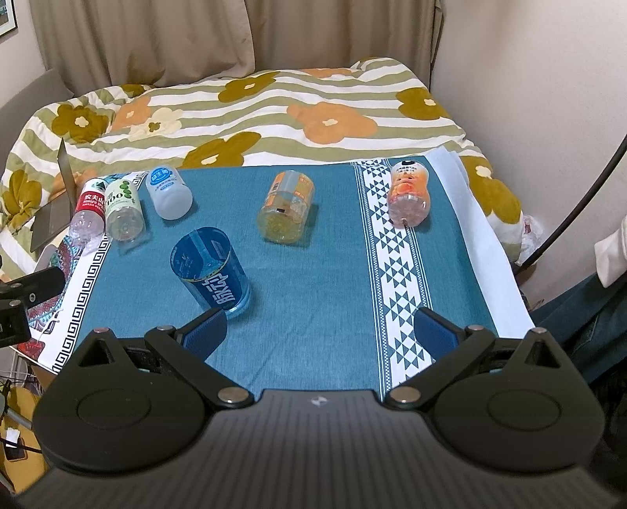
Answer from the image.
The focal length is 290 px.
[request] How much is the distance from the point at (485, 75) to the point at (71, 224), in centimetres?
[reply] around 117.6 centimetres
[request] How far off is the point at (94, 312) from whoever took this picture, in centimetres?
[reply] around 30.8 centimetres
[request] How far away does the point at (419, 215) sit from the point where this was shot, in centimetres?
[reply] around 37.7 centimetres
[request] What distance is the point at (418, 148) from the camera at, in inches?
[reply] around 30.3 inches
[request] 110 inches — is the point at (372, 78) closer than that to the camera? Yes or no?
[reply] yes
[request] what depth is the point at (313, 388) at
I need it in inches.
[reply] around 10.6 inches
